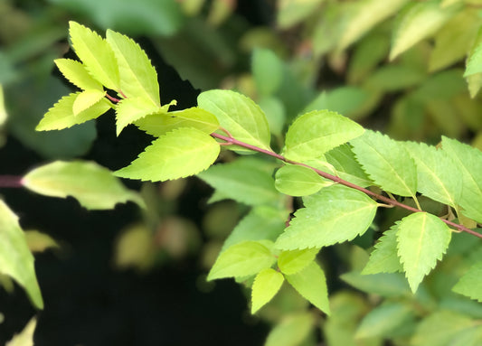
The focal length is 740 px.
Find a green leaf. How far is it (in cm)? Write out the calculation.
Pixel: (80, 184)
Edges: (23, 176), (139, 197)
Apparent size = √((139 − 23)² + (197 − 176)²) = 118 px
Physical size ≈ 6.0 cm
Distance = focal length × physical size ÷ apparent size = 740 × 6.0 ÷ 118 = 37.6 cm
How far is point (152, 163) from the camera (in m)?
0.274
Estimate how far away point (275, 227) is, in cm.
35.5
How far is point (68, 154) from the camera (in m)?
0.406
